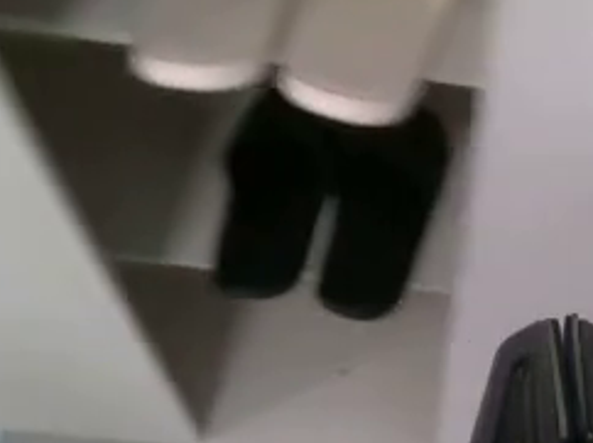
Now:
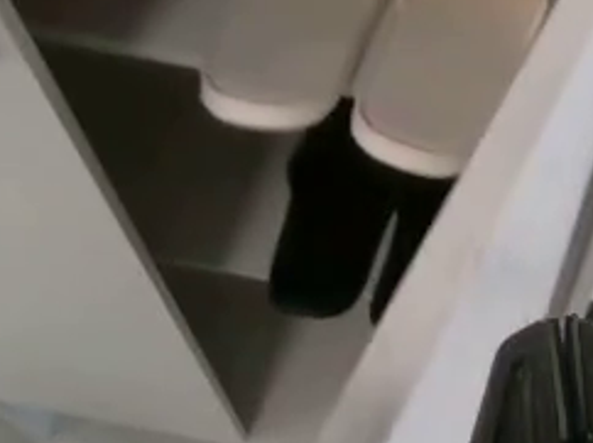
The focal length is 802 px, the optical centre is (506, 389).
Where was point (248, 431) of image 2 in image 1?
[203, 431]
